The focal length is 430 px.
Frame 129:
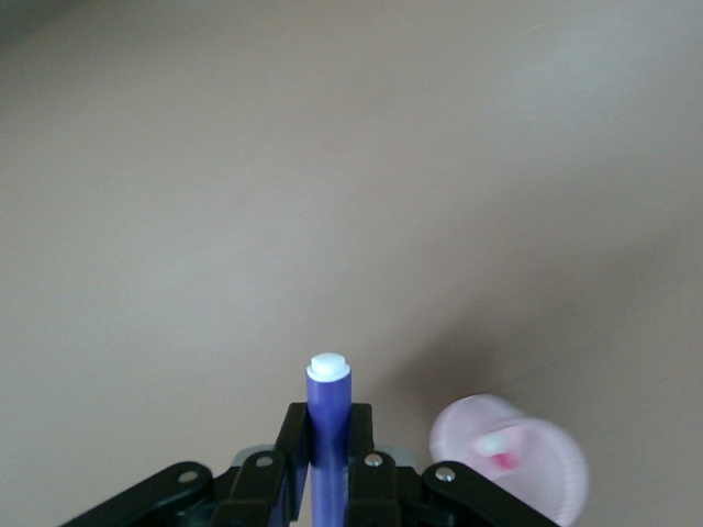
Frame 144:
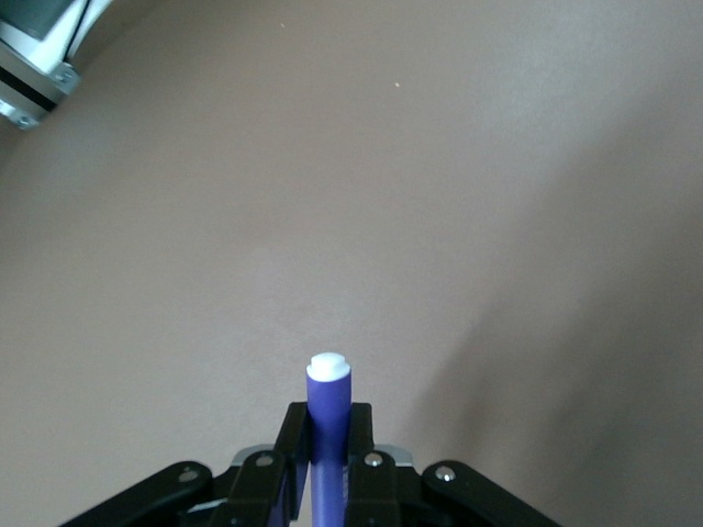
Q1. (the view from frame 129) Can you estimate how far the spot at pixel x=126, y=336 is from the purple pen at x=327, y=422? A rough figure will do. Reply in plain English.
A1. Around 32 centimeters, point to point.

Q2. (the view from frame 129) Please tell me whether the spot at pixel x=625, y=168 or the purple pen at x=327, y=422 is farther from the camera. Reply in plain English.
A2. That's the spot at pixel x=625, y=168.

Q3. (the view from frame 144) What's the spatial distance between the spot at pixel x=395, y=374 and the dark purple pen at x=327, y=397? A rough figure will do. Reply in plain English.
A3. About 19 centimeters apart.

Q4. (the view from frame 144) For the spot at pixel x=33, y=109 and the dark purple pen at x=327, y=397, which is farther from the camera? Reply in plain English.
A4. The spot at pixel x=33, y=109, by depth.

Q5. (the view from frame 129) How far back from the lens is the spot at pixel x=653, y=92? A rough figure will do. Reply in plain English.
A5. Roughly 43 centimeters.

